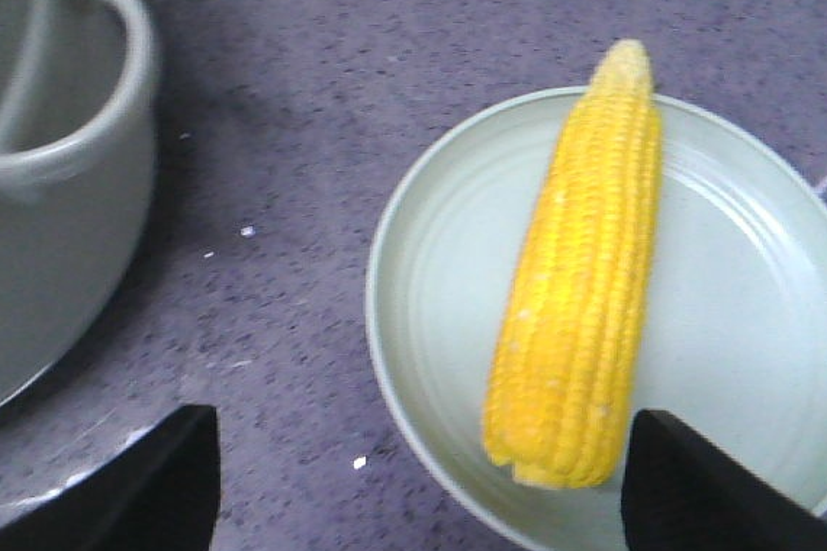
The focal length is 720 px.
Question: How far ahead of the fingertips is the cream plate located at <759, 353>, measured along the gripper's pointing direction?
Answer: Estimated 161 millimetres.

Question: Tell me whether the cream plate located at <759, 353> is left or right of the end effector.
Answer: My answer: right.

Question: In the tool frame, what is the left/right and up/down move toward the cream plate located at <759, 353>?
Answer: It's 135 millimetres right and 62 millimetres down in the gripper's frame.

